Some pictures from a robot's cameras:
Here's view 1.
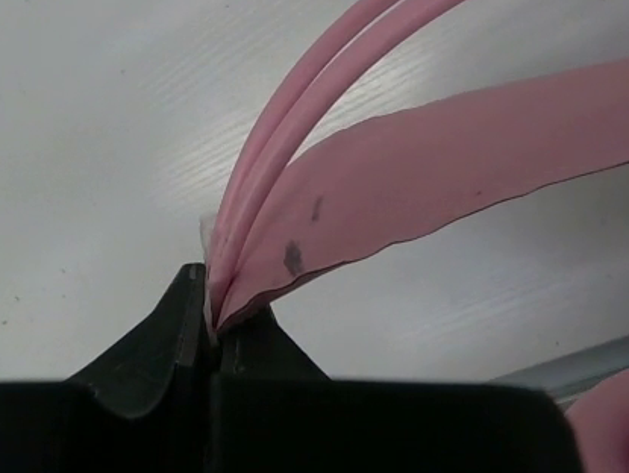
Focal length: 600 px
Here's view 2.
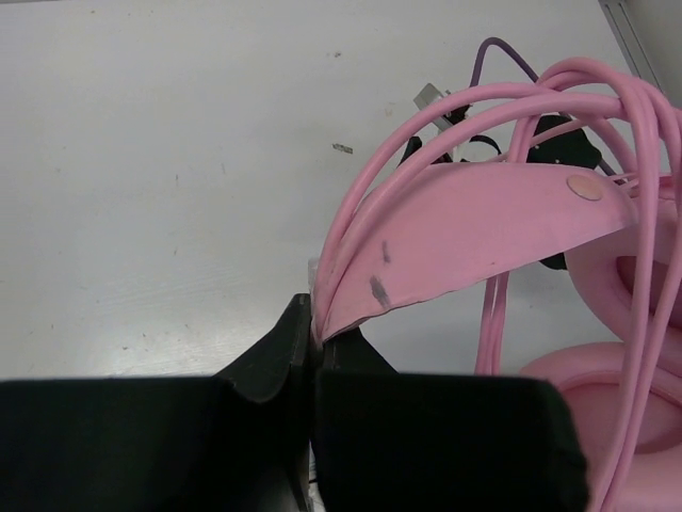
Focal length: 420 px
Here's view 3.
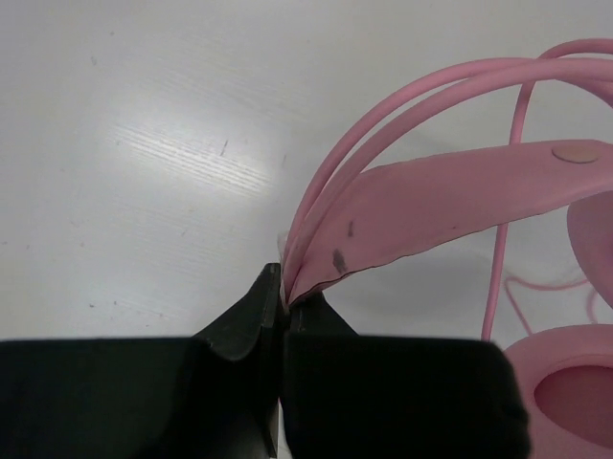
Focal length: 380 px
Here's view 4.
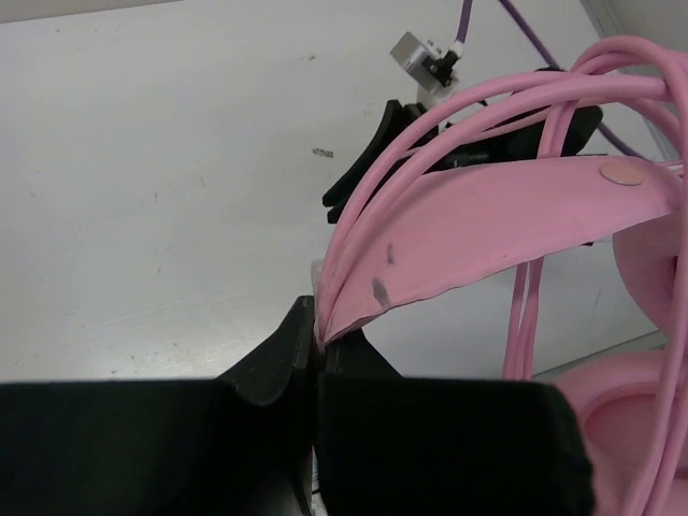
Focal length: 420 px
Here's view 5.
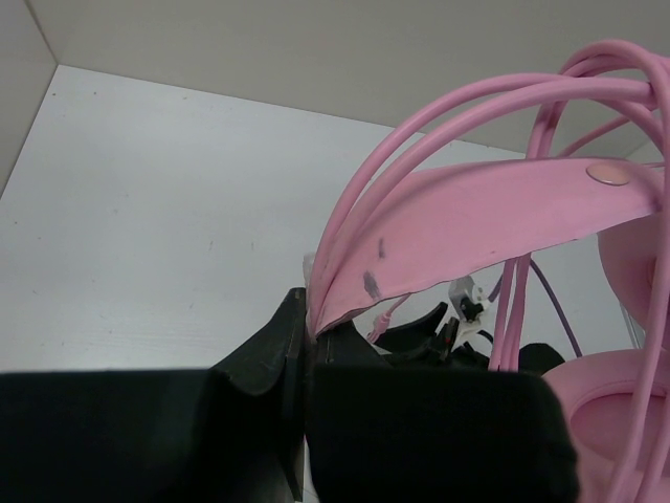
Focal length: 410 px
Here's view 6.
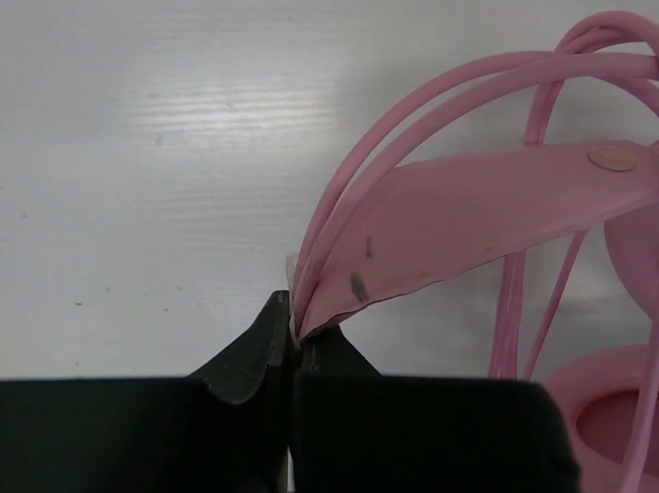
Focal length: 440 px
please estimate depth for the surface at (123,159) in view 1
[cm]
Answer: ~37 centimeters
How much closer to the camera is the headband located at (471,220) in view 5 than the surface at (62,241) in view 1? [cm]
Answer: 29 centimeters
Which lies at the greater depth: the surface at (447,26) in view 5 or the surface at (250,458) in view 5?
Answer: the surface at (447,26) in view 5
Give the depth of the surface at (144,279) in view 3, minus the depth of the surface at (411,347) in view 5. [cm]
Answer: -13 centimeters
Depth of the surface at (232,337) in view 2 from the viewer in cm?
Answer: ~53 centimeters
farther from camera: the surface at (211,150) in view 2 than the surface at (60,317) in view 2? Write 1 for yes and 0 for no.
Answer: 1
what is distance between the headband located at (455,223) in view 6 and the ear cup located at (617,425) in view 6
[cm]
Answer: ~15 centimeters
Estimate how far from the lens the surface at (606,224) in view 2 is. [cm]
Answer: ~10 centimeters
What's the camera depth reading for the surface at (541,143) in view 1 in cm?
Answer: ~11 centimeters
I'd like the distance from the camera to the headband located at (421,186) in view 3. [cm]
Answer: ~11 centimeters
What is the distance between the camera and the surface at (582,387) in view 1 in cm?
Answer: ~34 centimeters
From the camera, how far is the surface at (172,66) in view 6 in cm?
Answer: ~26 centimeters
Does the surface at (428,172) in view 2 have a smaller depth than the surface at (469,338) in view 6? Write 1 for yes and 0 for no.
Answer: 1
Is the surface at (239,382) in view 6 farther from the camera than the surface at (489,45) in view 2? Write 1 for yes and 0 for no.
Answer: 0
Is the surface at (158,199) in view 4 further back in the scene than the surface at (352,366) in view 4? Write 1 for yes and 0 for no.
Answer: 1
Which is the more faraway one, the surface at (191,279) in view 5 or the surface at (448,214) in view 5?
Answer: the surface at (191,279) in view 5
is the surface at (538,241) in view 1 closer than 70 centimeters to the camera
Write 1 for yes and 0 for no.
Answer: 1
